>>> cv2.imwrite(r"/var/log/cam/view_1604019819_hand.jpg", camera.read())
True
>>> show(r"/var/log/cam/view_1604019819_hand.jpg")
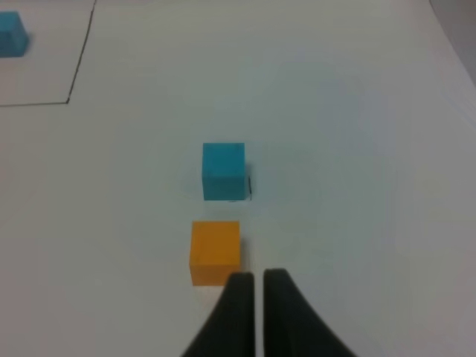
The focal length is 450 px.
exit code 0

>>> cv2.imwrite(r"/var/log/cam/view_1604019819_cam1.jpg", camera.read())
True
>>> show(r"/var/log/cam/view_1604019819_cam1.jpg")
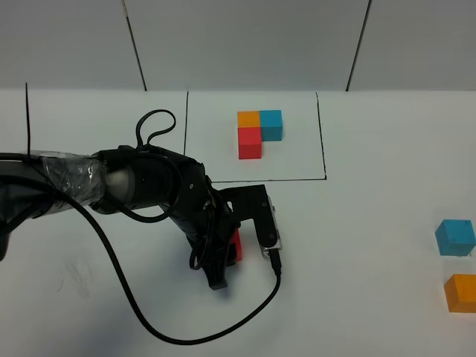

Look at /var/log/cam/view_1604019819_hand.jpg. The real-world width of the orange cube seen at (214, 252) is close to 4.1 centimeters.
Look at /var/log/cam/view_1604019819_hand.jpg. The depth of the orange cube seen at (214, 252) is 36.5 centimeters.
